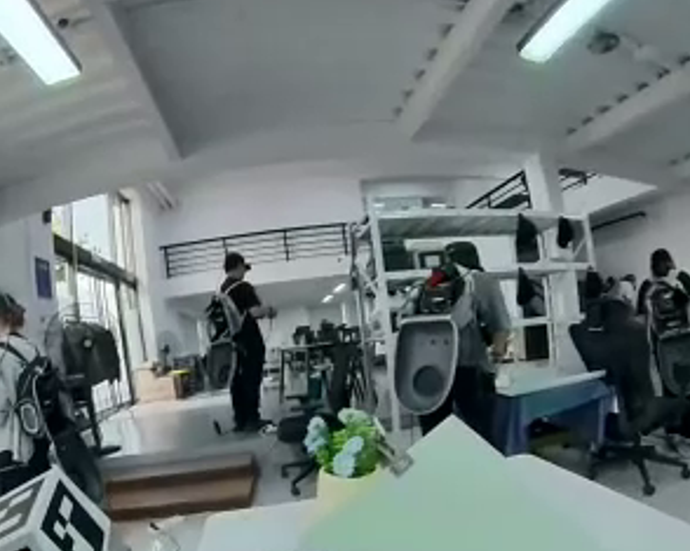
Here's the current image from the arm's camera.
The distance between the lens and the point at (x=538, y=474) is 0.6 meters.
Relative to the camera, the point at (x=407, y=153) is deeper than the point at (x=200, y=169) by 0.4 meters.
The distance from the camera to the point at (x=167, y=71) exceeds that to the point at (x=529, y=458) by 1.4 meters.
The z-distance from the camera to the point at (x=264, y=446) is 2.8 meters.
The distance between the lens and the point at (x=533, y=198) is 3.6 meters.
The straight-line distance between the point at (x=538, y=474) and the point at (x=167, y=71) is 2.7 meters.
